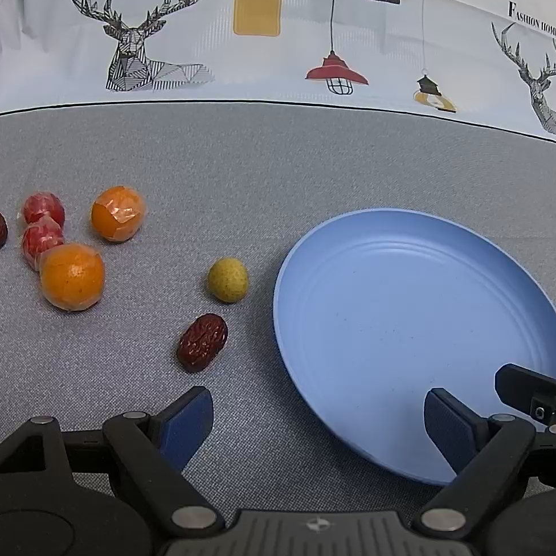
Q1. If the small yellow-green ball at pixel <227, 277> stays put, which way does the orange at pixel <72, 272> go to reach it, right or left?
A1. right

Q2. one word, left or right: which side of the round blue plastic plate at pixel <392, 305> is the wrinkly red date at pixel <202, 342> on in the picture?
A2. left

Q3. So the gripper opens to 0.9 centimetres. Is the wrinkly red date too wide for it? Write 1 for yes and 0 for no.
A3. 1

Q4. Is the small yellow-green ball narrow enough for gripper fingers that max out at 5.5 centimetres? Write 1 for yes and 0 for no.
A4. 1

